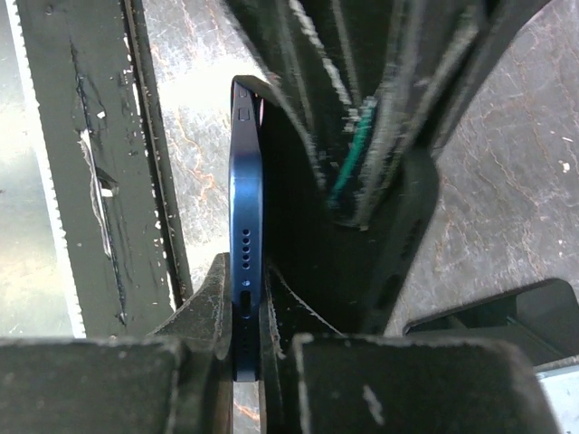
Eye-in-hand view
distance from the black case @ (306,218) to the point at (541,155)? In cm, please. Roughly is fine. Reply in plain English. The actual distance between the black case @ (306,218) and the point at (541,155) is close to 31cm.
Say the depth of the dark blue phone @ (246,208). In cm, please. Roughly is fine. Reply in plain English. Seen from the camera, the dark blue phone @ (246,208) lies at a depth of 9cm.
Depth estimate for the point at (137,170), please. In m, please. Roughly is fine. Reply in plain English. The point at (137,170) appears at a camera distance of 0.39m.
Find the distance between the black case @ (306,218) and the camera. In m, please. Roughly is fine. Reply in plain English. The z-distance from the camera to the black case @ (306,218) is 0.13m.
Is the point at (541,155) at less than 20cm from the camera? No.
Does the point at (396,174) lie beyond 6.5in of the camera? No.
